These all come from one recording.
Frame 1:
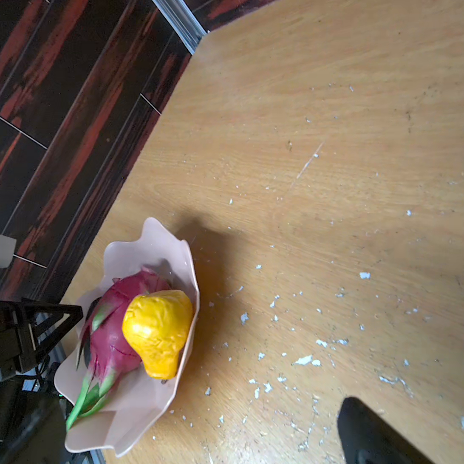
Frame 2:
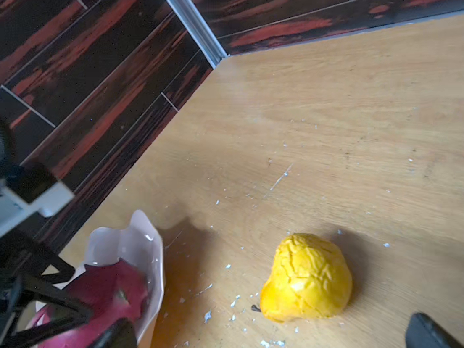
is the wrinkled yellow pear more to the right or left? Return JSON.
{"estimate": "right"}
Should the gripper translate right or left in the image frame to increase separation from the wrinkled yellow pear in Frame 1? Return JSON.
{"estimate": "right"}
